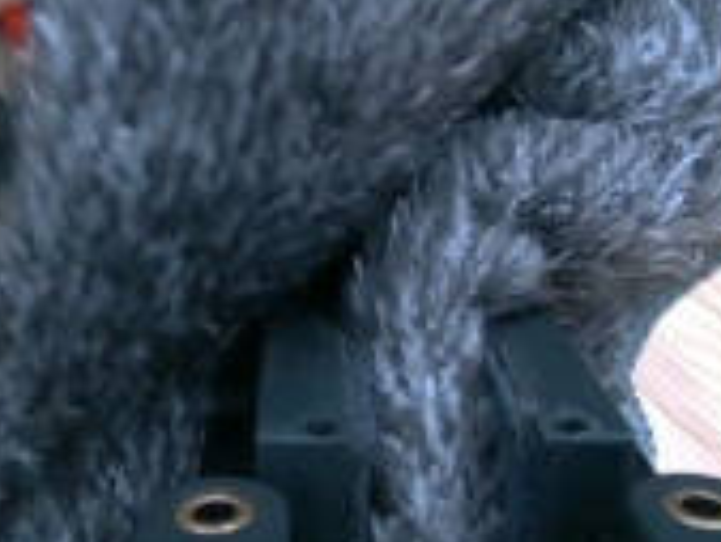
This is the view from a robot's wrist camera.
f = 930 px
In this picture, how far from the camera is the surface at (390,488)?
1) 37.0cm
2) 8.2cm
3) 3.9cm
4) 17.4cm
2
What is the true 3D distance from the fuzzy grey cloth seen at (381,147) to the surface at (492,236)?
1.4cm.
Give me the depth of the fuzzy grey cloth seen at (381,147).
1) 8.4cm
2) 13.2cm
1
